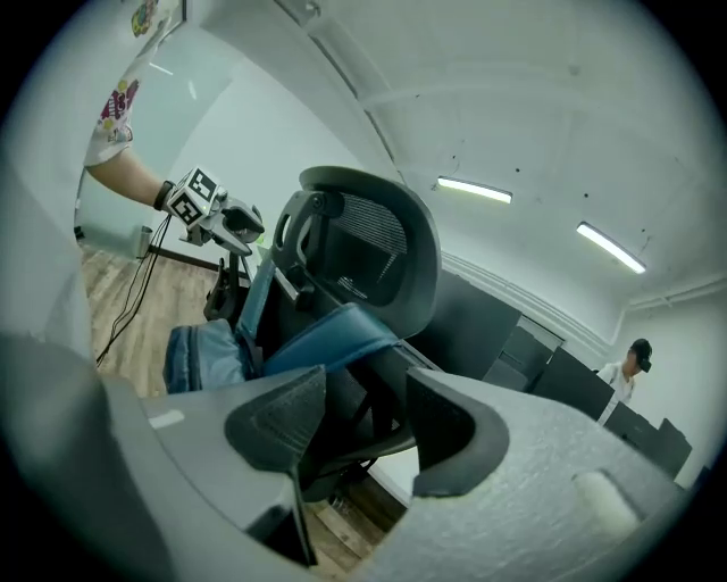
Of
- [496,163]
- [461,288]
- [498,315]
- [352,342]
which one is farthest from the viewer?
[496,163]

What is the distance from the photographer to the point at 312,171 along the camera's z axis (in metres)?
0.212

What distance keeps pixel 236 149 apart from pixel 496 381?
9.256 ft

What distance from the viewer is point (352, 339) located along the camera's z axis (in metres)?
0.169

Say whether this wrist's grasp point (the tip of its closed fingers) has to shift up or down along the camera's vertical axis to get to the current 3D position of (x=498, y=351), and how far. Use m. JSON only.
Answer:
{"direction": "down", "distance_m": 0.150}

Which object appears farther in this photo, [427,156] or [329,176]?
[427,156]

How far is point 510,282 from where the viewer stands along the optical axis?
2.396 meters

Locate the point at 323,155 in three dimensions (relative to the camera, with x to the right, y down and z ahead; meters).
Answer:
(-0.557, -1.779, 2.001)

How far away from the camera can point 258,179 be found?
64.97 inches

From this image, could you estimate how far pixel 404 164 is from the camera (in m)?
2.947

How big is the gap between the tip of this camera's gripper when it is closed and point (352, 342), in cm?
6.2

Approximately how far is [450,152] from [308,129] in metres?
2.102

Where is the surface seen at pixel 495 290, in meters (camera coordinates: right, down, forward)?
(2.245, 0.097, 2.504)

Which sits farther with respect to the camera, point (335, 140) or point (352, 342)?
point (335, 140)

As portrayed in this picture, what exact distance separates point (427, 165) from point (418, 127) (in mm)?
756

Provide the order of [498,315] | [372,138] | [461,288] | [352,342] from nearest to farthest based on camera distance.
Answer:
1. [352,342]
2. [498,315]
3. [461,288]
4. [372,138]

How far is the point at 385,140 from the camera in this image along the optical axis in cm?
256.6

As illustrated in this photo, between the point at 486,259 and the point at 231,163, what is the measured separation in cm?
399.6

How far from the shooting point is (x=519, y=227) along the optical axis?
2.306 meters

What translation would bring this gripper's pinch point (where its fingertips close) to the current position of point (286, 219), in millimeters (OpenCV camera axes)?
(-102, -145, 117)

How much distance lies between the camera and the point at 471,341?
47.5cm

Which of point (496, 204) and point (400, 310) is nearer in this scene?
point (400, 310)

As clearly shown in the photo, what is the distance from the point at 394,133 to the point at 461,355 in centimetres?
338.1

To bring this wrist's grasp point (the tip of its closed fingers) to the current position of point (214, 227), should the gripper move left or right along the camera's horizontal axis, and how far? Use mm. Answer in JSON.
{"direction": "left", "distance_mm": 283}

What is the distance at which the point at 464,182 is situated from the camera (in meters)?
1.987

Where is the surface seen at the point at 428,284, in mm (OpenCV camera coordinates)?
(75, 0, 190)

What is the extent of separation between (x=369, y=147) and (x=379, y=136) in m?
0.334
